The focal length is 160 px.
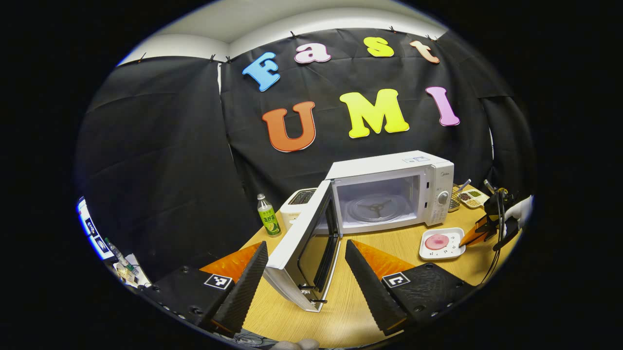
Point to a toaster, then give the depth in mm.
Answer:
(297, 202), 516 mm

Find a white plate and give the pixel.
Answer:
(441, 244)

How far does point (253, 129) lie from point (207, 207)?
1.860 feet

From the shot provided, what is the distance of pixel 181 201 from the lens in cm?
59.2

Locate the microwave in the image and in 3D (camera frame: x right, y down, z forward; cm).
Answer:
(389, 194), at (34.4, 8.3, 62.4)

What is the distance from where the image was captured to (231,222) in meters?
0.815

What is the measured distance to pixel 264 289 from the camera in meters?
0.297

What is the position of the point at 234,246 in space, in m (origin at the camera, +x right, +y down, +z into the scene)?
(-0.486, 0.493, 0.809)

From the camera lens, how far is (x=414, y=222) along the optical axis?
42.3 cm

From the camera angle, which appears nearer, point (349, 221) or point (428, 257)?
point (428, 257)

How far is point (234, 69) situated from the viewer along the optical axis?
2.298ft

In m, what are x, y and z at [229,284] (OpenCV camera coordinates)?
(-0.048, 0.070, 0.060)

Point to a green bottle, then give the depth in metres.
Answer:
(267, 222), 0.544 metres

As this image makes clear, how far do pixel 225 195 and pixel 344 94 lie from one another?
931 millimetres

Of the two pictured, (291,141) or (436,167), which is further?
(291,141)

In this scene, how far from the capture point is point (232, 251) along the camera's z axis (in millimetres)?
798

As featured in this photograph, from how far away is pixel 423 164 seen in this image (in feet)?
1.223

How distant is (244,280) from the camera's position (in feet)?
0.237

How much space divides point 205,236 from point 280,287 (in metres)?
0.801

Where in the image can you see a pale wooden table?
(341, 311)

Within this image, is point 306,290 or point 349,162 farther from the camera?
point 349,162

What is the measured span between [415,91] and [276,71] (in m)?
0.837
